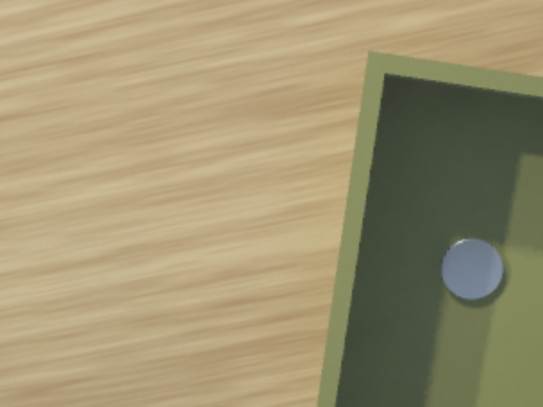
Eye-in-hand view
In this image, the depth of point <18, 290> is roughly 27.5 centimeters.
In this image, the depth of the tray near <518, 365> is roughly 24.8 centimeters.
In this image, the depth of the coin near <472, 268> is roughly 24.4 centimeters.
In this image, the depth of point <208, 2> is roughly 25.1 centimeters.
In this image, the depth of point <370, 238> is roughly 25.0 centimeters.
